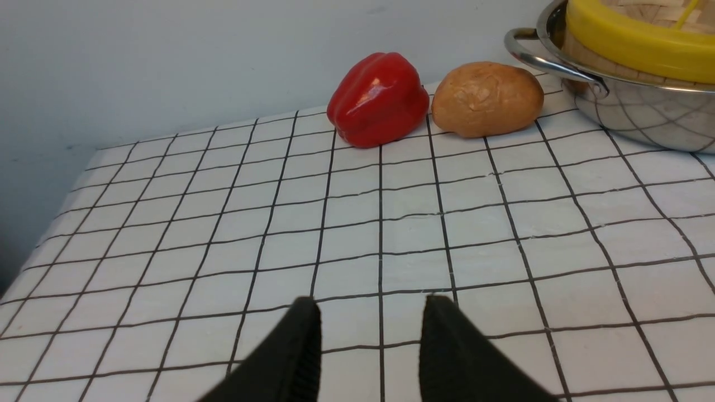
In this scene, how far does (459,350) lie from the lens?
0.293 feet

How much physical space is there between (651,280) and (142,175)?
0.455 meters

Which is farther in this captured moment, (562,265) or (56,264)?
(56,264)

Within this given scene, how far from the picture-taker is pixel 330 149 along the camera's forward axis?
48.7 centimetres

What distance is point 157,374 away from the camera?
31.2cm

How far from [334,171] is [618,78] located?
234 mm

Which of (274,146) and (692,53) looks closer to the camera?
(692,53)

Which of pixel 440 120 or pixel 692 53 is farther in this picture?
pixel 440 120

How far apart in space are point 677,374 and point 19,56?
0.625 m

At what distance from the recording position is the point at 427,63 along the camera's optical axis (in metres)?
0.546

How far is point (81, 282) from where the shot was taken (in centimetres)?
39.7

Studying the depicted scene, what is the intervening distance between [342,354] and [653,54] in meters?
0.288

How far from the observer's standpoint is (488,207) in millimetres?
377

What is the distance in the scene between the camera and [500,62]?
1.796 feet

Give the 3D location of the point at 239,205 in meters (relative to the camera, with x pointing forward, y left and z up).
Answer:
(0.442, 0.105, 0.001)

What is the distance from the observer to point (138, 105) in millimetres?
562

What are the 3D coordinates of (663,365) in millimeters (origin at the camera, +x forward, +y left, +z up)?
(257, -154, -81)
